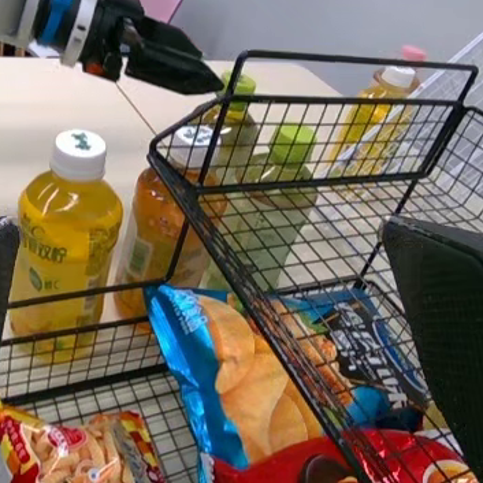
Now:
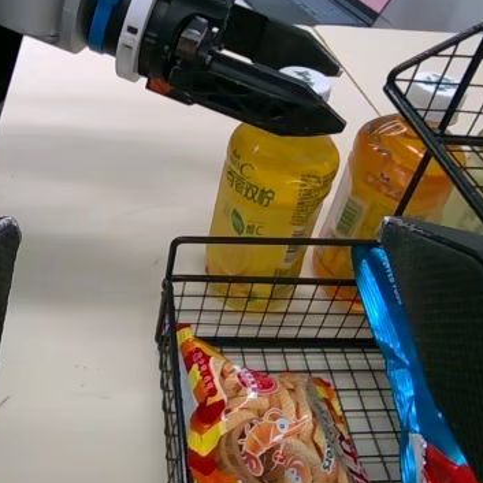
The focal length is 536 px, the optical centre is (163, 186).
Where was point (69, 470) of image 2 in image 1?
out of view
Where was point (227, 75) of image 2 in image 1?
moved
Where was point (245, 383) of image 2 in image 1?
[56, 443]
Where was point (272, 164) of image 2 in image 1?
[61, 225]
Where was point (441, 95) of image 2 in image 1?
[201, 145]
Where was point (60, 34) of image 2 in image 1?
moved
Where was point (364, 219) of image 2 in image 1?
[152, 257]
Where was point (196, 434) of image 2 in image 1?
out of view
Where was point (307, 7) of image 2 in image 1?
hidden
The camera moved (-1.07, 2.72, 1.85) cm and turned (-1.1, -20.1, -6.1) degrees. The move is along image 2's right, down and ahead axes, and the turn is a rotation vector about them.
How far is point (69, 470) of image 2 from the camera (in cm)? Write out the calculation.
In image 1: out of view, so can't triangulate
Estimated depth ≈ 27.8 cm
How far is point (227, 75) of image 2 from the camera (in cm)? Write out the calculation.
In image 1: it moved, so can't triangulate
Estimated depth ≈ 27.0 cm
